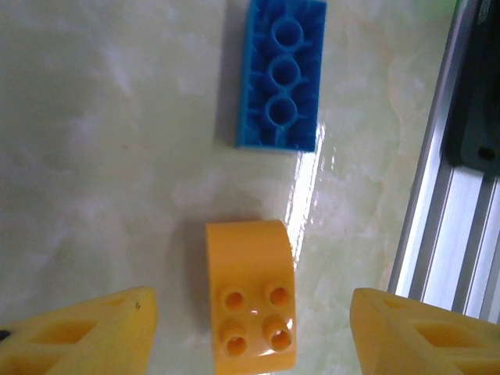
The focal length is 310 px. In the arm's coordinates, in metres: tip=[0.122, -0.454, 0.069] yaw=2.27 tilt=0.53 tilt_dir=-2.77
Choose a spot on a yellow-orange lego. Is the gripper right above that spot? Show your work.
Yellow-orange lego: at (250, 269)
Spot straight below the gripper: (245, 268)
Gap right in the picture ≈ 0.002 m
Gap up in the picture ≈ -0.001 m
Picture right, in the arm's axes = (cos(yaw), sin(yaw)) = (cos(2.27), sin(2.27)) = (-0.644, 0.765)
Picture up, in the arm's axes = (-sin(yaw), cos(yaw)) = (-0.765, -0.644)
Move = gap right × picture right + gap up × picture up = 0.002 × (-0.644, 0.765) + (-0.001) × (-0.765, -0.644) = (-0.001, 0.002) m
Goal = tip + move = (0.122, -0.454) + (-0.001, 0.002) = (0.121, -0.452) m
Length of the move = √((-0.001)² + 0.002²) = 0.002 m
Lined up (within 0.02 m)? 0.002 < 0.02, so yes
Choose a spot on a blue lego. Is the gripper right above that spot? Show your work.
Blue lego: at (281, 74)
Spot straight below the gripper: (245, 268)
Gap right in the picture ≈ 0.018 m
Gap up in the picture ≈ 0.078 m
Picture right, in the arm's axes = (cos(yaw), sin(yaw)) = (cos(2.27), sin(2.27)) = (-0.644, 0.765)
Picture up, in the arm's axes = (-sin(yaw), cos(yaw)) = (-0.765, -0.644)
Move = gap right × picture right + gap up × picture up = 0.018 × (-0.644, 0.765) + 0.078 × (-0.765, -0.644) = (-0.071, -0.036) m
Goal = tip + move = (0.122, -0.454) + (-0.071, -0.036) = (0.051, -0.490) m
Length of the move = √((-0.071)² + (-0.036)²) = 0.080 m
Lined up (within 0.02 m)? 0.080 ≥ 0.02, so no
